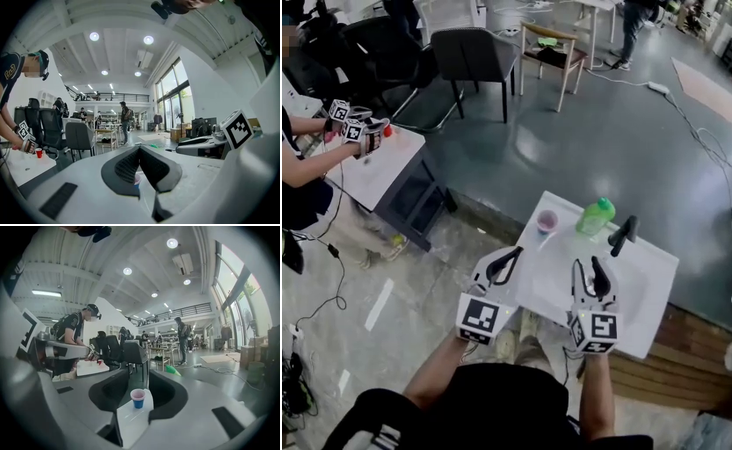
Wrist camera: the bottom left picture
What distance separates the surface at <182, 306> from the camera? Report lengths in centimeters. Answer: 468.7 cm.
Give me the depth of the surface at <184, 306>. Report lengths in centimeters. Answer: 453.7 cm.
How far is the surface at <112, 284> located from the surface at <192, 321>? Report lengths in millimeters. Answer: 7121 mm.
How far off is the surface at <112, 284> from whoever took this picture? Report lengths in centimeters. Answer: 446.7 cm.
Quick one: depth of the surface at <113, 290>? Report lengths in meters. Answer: 5.106 m.
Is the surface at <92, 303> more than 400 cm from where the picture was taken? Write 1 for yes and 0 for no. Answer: 0
